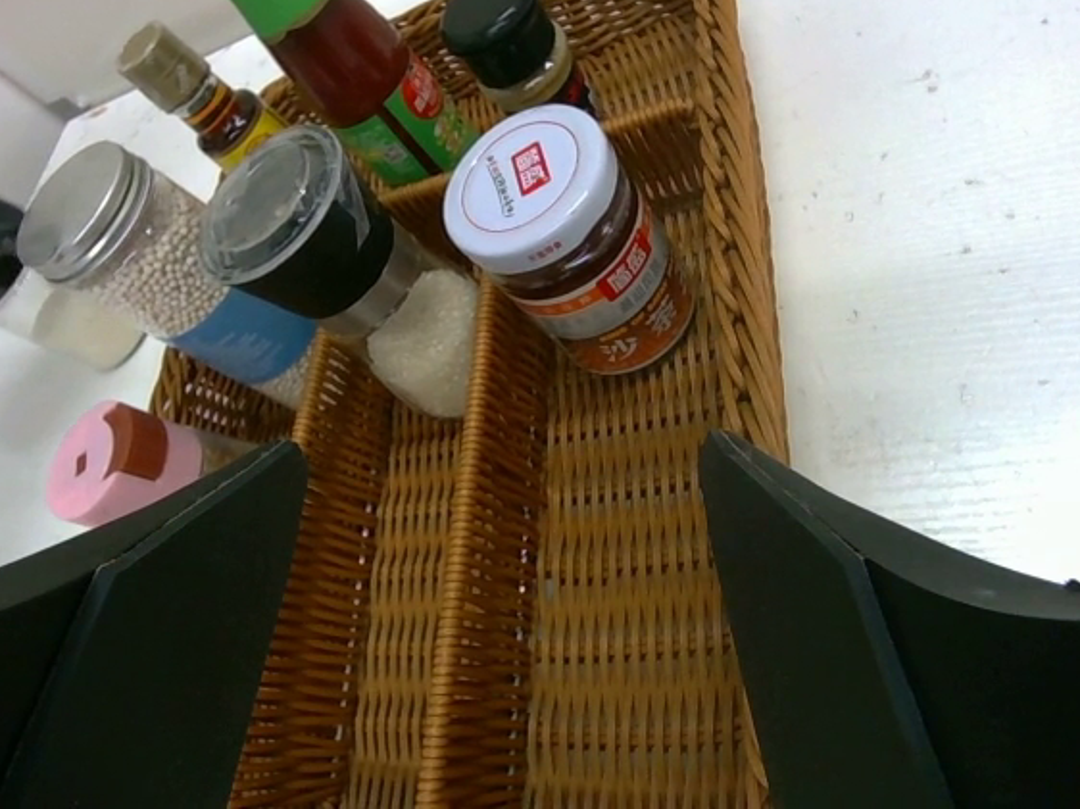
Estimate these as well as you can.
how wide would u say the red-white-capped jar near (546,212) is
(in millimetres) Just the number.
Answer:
55
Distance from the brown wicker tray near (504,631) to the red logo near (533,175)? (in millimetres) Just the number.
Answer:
156
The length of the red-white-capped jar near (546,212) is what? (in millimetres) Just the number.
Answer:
105
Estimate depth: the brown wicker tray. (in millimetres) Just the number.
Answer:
265
